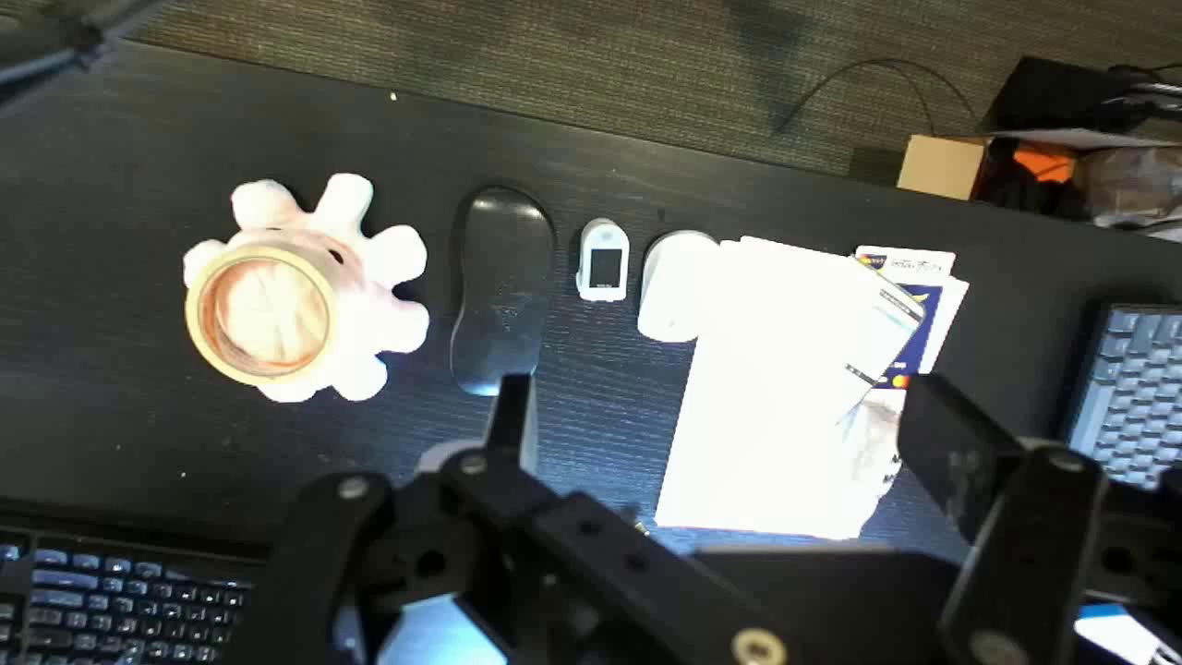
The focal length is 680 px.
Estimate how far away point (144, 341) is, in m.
0.53
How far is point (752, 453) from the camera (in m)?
0.64
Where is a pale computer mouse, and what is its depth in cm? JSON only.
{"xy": [683, 252], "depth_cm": 53.5}
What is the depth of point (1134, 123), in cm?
108.0
